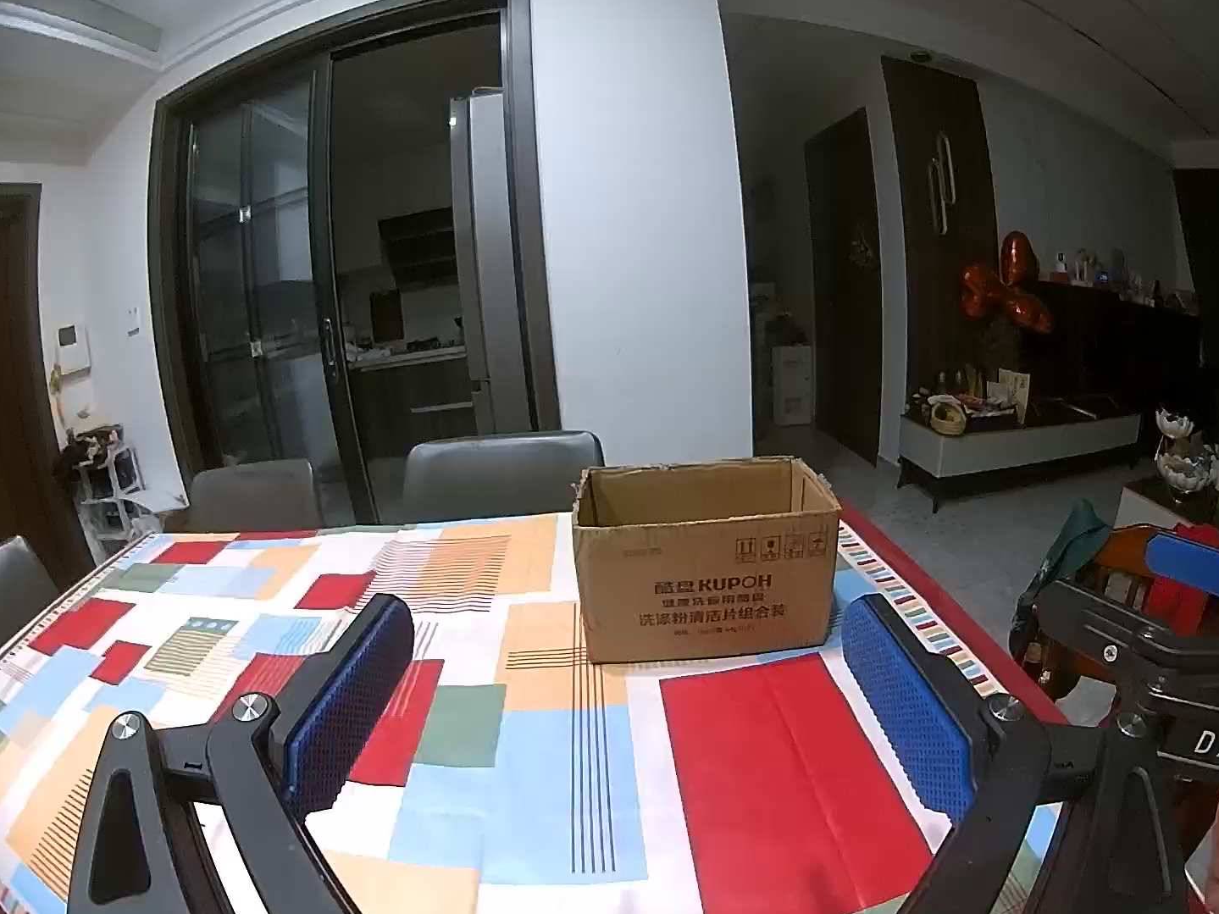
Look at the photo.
Measured from the colourful patchwork cloth at column 550, row 764, is the open brown cardboard box at column 706, row 565 up or down in the camera frame?
Answer: up
Given a 7.2 inches finger opening, is the open brown cardboard box at column 706, row 565 narrow enough? (yes/no)
Answer: no
